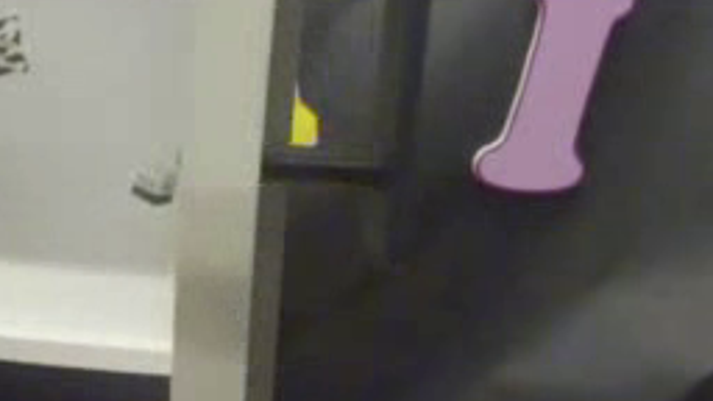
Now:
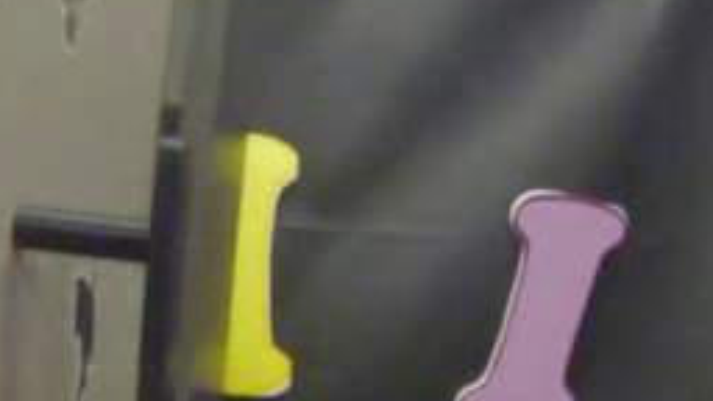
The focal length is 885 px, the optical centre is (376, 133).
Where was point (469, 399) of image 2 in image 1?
[486, 161]
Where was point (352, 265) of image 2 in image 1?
[376, 22]
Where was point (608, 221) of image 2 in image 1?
out of view
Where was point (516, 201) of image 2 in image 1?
out of view
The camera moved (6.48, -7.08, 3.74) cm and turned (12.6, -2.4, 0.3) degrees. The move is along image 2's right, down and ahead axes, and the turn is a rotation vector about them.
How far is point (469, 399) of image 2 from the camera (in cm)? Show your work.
In image 1: (486, 161)
Lens distortion: too large to triangulate
Depth ≈ 90.1 cm
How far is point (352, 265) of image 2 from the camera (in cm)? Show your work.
In image 1: (376, 22)
Lens distortion: too large to triangulate
Depth ≈ 90.6 cm
